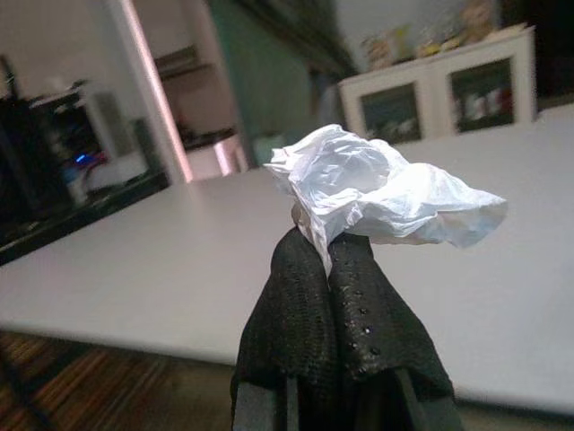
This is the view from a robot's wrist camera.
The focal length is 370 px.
**Point to a crumpled white tissue. Write "not visible" for anything that's not in the picture.**
[382, 189]

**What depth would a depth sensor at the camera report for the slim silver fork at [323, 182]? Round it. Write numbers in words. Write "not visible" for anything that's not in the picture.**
not visible

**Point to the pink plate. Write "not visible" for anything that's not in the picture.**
not visible

